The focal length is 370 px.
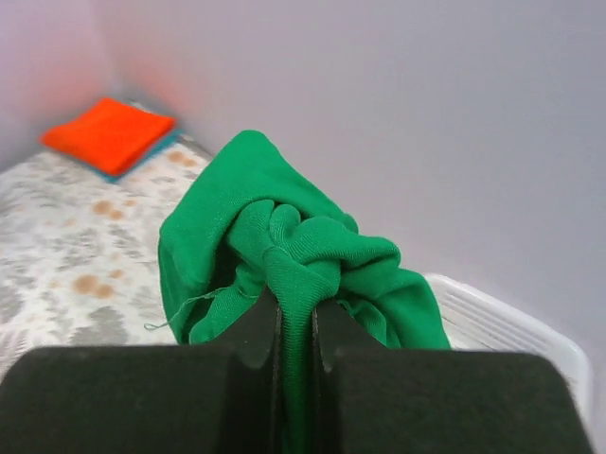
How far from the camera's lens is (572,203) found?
43.5 cm

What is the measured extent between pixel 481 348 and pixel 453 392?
2.150 feet

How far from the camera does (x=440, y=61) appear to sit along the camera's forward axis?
0.430 m

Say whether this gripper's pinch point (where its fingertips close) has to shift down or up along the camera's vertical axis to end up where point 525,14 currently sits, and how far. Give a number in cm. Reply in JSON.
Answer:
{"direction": "up", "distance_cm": 22.9}

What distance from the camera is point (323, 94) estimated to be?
57.0cm

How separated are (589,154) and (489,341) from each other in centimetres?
34.7

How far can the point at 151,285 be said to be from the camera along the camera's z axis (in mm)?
674

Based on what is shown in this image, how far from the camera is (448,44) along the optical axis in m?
0.414

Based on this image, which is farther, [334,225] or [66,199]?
[66,199]

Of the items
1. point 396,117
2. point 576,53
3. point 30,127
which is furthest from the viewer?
point 30,127

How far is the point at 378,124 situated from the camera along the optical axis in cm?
54.0

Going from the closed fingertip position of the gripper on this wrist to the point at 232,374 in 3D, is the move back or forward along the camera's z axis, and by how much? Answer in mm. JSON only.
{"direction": "back", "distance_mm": 106}

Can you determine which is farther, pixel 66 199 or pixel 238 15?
pixel 66 199

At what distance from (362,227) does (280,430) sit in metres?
0.622

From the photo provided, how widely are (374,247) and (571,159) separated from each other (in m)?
0.399

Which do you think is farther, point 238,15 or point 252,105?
point 252,105

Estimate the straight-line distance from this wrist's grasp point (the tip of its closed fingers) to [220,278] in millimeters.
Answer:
39

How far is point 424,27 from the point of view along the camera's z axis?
41.9 cm

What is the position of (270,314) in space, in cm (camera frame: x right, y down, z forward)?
(-0.9, 2.2, 9.8)

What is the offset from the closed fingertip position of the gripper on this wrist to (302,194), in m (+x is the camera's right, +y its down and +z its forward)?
(0.001, -0.034, 0.005)

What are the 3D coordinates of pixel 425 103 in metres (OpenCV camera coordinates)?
(0.156, -0.163, 0.473)

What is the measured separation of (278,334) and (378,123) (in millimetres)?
497

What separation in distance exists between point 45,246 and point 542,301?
0.870m

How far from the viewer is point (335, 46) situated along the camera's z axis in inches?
19.93

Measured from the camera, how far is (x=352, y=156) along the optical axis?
0.611 metres

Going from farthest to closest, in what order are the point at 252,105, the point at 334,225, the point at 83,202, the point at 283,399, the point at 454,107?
the point at 83,202, the point at 252,105, the point at 454,107, the point at 334,225, the point at 283,399

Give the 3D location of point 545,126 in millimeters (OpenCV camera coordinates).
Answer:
(265, -115, 401)
